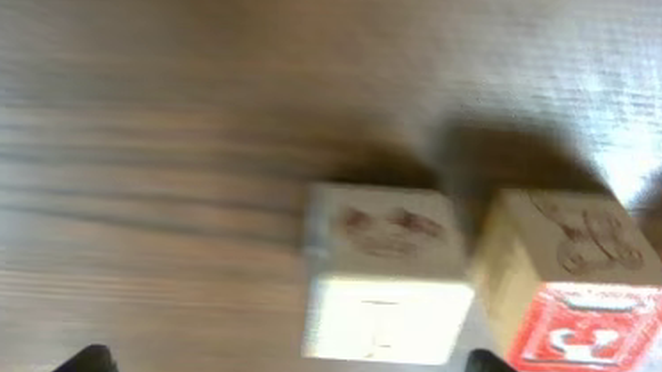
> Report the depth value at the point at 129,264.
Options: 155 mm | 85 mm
155 mm
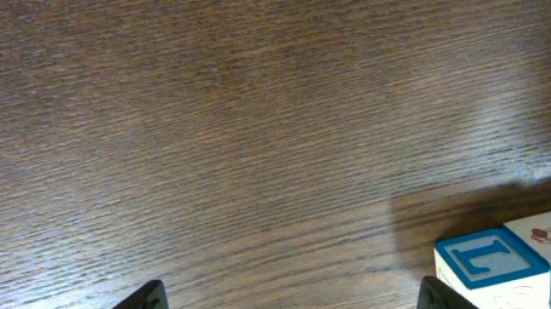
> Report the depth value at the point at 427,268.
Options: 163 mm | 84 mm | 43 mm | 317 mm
163 mm
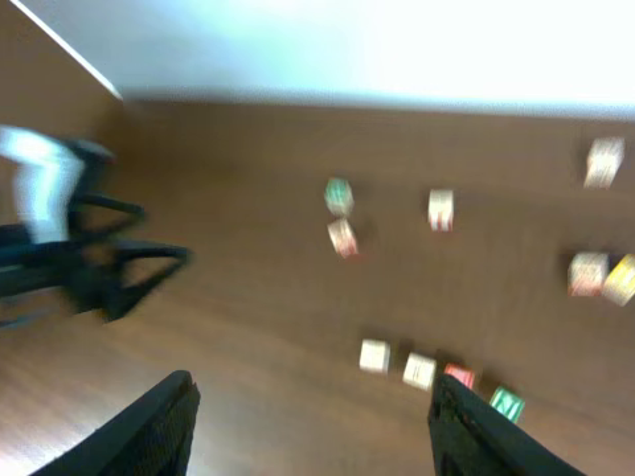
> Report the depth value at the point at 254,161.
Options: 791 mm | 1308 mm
791 mm
